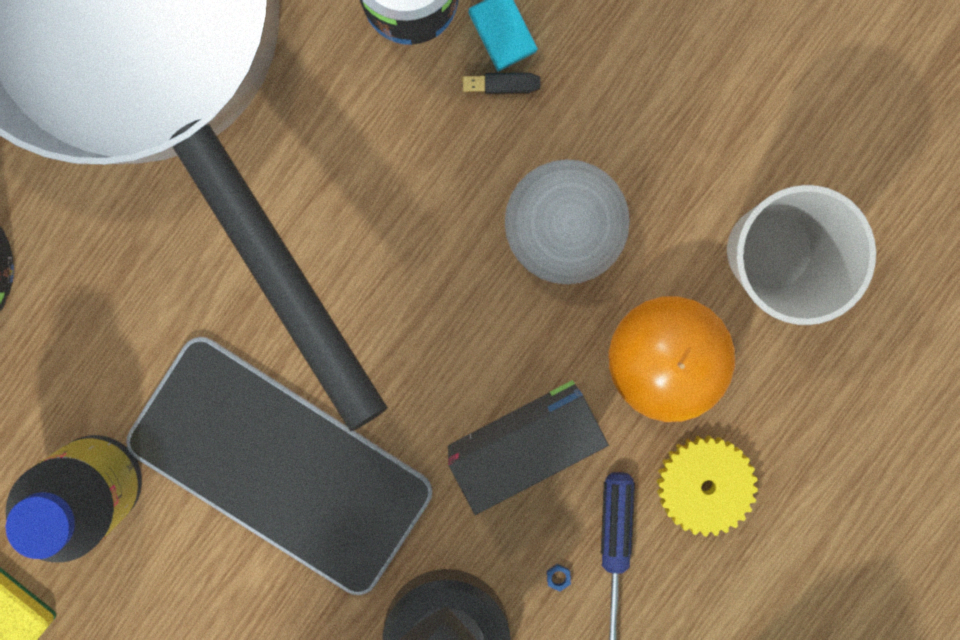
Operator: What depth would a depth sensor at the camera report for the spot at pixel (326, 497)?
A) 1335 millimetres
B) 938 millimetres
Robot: B)
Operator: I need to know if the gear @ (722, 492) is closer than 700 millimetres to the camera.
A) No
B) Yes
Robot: A)
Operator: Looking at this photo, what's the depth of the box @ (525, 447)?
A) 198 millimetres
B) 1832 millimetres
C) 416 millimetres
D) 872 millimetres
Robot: D)
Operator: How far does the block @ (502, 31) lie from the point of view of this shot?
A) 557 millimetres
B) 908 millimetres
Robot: B)
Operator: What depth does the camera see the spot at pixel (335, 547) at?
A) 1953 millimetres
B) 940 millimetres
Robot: B)
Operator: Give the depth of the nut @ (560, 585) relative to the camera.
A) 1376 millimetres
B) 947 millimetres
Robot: B)
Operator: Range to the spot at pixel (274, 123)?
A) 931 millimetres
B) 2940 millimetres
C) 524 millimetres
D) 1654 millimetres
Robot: A)
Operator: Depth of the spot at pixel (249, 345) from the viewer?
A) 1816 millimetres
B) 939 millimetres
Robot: B)
